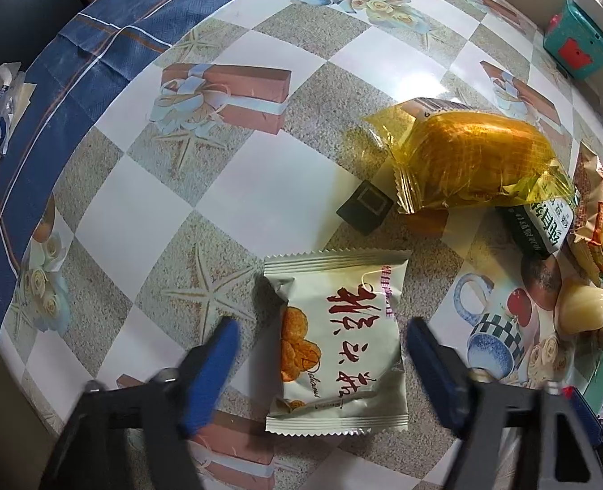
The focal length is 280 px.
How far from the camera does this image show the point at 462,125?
9.3 centimetres

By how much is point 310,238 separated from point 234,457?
126 mm

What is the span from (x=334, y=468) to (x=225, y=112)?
0.21 metres

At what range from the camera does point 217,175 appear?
136 millimetres

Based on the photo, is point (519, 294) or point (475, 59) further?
point (475, 59)

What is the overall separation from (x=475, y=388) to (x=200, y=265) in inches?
4.97

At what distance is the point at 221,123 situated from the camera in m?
0.14

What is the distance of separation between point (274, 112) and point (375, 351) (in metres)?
0.13

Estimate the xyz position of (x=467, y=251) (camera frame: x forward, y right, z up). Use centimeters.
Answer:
(13.1, 9.0, -0.3)

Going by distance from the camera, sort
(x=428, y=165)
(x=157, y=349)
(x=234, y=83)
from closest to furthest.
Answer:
(x=428, y=165) < (x=157, y=349) < (x=234, y=83)

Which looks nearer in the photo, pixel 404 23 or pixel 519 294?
pixel 519 294

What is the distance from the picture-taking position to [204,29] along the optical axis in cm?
15.3

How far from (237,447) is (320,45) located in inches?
9.75

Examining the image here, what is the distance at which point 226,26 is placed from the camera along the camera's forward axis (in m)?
0.15

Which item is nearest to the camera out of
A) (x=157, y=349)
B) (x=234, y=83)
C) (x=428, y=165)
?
(x=428, y=165)

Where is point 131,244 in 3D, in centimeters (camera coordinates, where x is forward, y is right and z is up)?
(13.1, -9.3, 0.0)

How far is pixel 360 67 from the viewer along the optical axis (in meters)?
0.15

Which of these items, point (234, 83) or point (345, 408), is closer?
point (345, 408)

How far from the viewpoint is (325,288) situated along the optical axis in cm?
10.9

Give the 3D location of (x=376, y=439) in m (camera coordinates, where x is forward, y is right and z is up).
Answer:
(0.117, 0.039, -0.104)

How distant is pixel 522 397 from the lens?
0.05 m

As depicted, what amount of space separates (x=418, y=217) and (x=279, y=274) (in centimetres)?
7.6

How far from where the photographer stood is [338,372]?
0.10 meters
